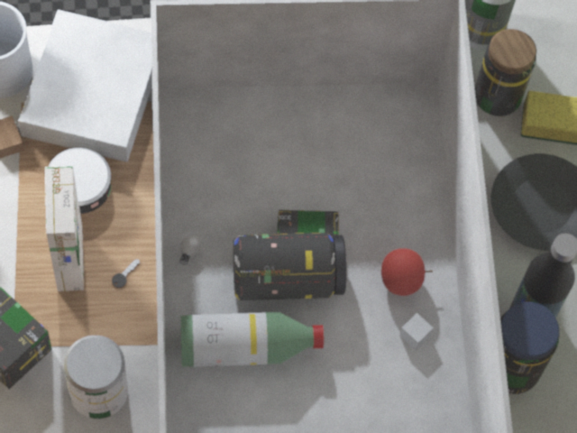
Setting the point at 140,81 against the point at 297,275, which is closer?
the point at 297,275

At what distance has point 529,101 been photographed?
7.555 ft

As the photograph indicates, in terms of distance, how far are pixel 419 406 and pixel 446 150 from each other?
0.361m

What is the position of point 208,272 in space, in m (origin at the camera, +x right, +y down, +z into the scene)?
(-0.105, 0.074, 2.210)

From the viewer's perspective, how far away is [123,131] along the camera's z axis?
7.360 ft

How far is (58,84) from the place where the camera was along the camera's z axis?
7.441ft

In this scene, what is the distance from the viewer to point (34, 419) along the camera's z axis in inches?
83.36

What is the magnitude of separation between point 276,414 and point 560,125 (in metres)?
0.560

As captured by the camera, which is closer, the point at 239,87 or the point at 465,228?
the point at 465,228

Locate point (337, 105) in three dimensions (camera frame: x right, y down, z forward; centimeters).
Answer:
(6.8, -15.4, 232.4)

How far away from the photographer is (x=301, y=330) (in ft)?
6.983

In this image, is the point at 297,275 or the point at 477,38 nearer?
the point at 297,275

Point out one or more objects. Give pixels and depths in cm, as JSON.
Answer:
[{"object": "plate", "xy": [536, 199], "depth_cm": 227.8}, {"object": "can", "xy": [96, 376], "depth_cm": 203.0}]

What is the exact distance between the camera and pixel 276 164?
228.1 centimetres

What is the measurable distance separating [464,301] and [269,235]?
26.7cm

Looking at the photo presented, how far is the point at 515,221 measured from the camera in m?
2.258

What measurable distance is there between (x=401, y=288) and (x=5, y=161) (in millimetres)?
562

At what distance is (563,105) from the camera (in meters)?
2.303
